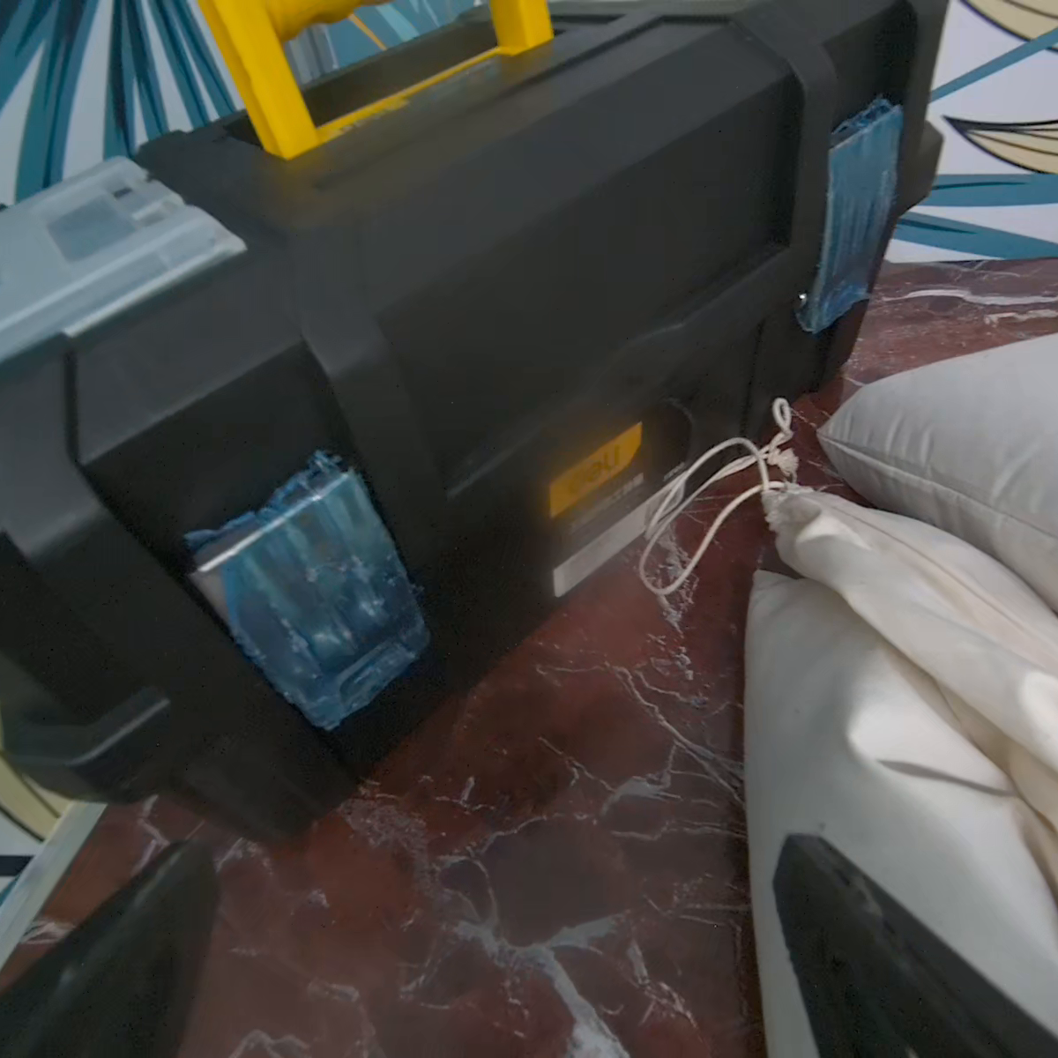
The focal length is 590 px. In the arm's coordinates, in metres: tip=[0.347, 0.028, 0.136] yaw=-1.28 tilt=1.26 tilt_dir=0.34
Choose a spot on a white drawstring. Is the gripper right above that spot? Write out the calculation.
White drawstring: pixel (674, 504)
Where the gripper would land: (550, 1013)
Gap right in the picture ≈ 0.074 m
Gap up in the picture ≈ 0.181 m
Picture right, in the arm's axes = (cos(yaw), sin(yaw)) = (cos(-1.28), sin(-1.28)) = (0.287, -0.958)
Picture up, in the arm's axes = (-sin(yaw), cos(yaw)) = (0.958, 0.287)
Move = gap right × picture right + gap up × picture up = 0.074 × (0.287, -0.958) + 0.181 × (0.958, 0.287) = (0.195, -0.019) m
Target = tip + move = (0.347, 0.028) + (0.195, -0.019) = (0.542, 0.009) m
Length of the move = √(0.195² + (-0.019)²) = 0.196 m
Lined up (within 0.02 m)? 0.196 ≥ 0.02, so no
